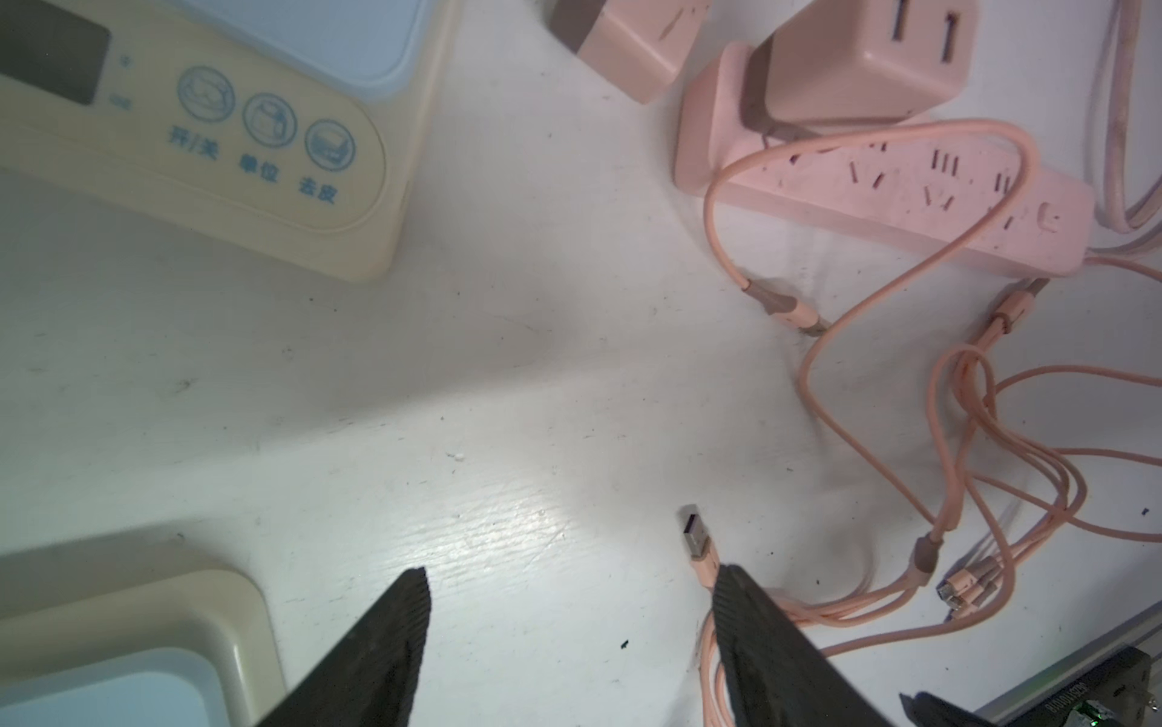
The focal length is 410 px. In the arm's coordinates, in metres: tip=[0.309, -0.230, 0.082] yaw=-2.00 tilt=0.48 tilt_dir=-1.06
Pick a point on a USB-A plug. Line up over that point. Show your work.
USB-A plug: pixel (696, 535)
Spot straight below the gripper: (523, 477)
Offset right in the picture ≈ 0.078 m
Offset up in the picture ≈ -0.033 m
Picture right, in the arm's axes = (cos(yaw), sin(yaw)) = (cos(-2.00), sin(-2.00)) = (-0.416, -0.909)
Picture up, in the arm's axes = (-sin(yaw), cos(yaw)) = (0.909, -0.416)
Move = offset right × picture right + offset up × picture up = 0.078 × (-0.416, -0.909) + (-0.033) × (0.909, -0.416) = (-0.062, -0.057) m
New position = tip + move = (0.309, -0.230) + (-0.062, -0.057) = (0.247, -0.287) m
Distance to move = √((-0.062)² + (-0.057)²) = 0.084 m
Lined up to begin with (within 0.02 m)? 0.084 ≥ 0.02, so no
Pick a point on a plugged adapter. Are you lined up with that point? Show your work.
Plugged adapter: pixel (867, 57)
Spot straight below the gripper: (523, 477)
Offset right in the picture ≈ 0.076 m
Offset up in the picture ≈ 0.120 m
Picture right, in the arm's axes = (cos(yaw), sin(yaw)) = (cos(-2.00), sin(-2.00)) = (-0.416, -0.909)
Picture up, in the arm's axes = (-sin(yaw), cos(yaw)) = (0.909, -0.416)
Move = offset right × picture right + offset up × picture up = 0.076 × (-0.416, -0.909) + 0.120 × (0.909, -0.416) = (0.077, -0.119) m
New position = tip + move = (0.309, -0.230) + (0.077, -0.119) = (0.386, -0.349) m
Distance to move = √(0.077² + (-0.119)²) = 0.142 m
Lined up (within 0.02 m)? 0.142 ≥ 0.02, so no
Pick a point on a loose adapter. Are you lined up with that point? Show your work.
Loose adapter: pixel (633, 45)
Spot straight below the gripper: (523, 477)
Offset right in the picture ≈ 0.034 m
Offset up in the picture ≈ 0.142 m
Picture right, in the arm's axes = (cos(yaw), sin(yaw)) = (cos(-2.00), sin(-2.00)) = (-0.416, -0.909)
Picture up, in the arm's axes = (-sin(yaw), cos(yaw)) = (0.909, -0.416)
Move = offset right × picture right + offset up × picture up = 0.034 × (-0.416, -0.909) + 0.142 × (0.909, -0.416) = (0.115, -0.090) m
New position = tip + move = (0.309, -0.230) + (0.115, -0.090) = (0.424, -0.320) m
Distance to move = √(0.115² + (-0.090)²) = 0.146 m
Lined up (within 0.02 m)? 0.146 ≥ 0.02, so no
